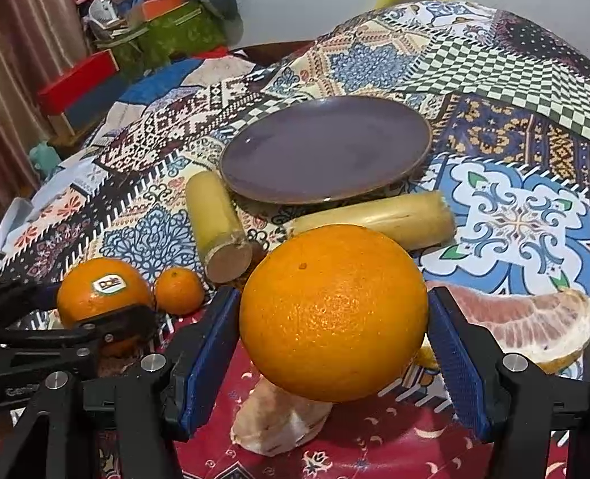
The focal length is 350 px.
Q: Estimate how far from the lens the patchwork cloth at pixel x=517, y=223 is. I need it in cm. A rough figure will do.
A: 20
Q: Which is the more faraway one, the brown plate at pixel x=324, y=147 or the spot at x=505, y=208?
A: brown plate at pixel x=324, y=147
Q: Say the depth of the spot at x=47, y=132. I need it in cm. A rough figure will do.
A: 141
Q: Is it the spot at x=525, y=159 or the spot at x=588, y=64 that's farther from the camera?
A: spot at x=588, y=64
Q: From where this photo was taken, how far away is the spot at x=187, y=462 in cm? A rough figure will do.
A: 15
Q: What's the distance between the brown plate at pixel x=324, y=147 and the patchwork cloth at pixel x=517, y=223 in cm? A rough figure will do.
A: 19
